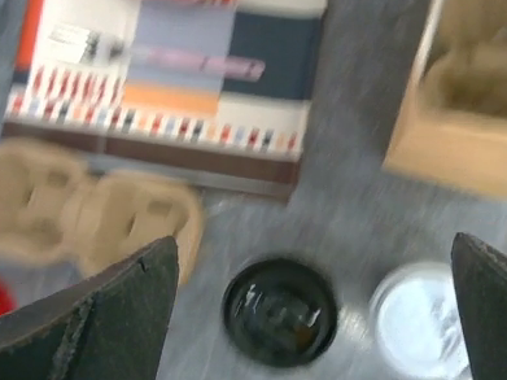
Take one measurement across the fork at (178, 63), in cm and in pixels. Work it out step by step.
Actual size: about 21.5 cm
Opposite edges: (50, 39), (257, 79)
Size in pixels = sqrt((257 - 50)^2 + (79 - 39)^2) = 211 px
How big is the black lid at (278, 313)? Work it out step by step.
Actual size: about 8.2 cm
Opposite edges: (223, 313), (336, 313)
Size in pixels = 336 - 223 = 113 px
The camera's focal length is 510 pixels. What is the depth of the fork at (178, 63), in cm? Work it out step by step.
Depth = focal length * actual size / size in pixels = 510 * 21.5 / 211 = 52.0 cm
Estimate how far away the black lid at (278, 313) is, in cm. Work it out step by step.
Depth = focal length * actual size / size in pixels = 510 * 8.2 / 113 = 37.0 cm
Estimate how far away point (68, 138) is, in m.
0.509
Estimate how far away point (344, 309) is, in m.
0.491
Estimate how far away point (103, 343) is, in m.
0.097
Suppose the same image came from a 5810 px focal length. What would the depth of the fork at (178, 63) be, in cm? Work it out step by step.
Depth = focal length * actual size / size in pixels = 5810 * 21.5 / 211 = 592.0 cm
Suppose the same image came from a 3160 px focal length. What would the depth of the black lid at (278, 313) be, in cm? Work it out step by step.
Depth = focal length * actual size / size in pixels = 3160 * 8.2 / 113 = 229.3 cm
